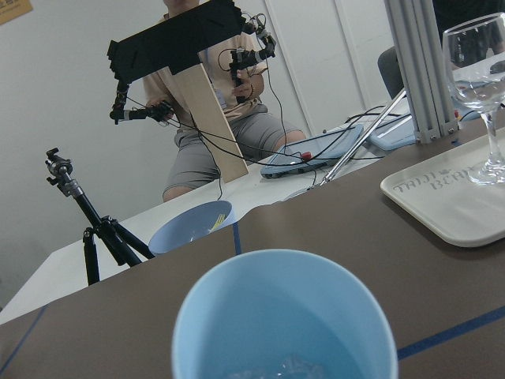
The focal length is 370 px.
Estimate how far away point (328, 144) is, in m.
1.117
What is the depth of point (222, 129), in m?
1.226
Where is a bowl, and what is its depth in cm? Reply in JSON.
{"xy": [207, 217], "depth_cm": 86.4}
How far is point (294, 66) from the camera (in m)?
2.473
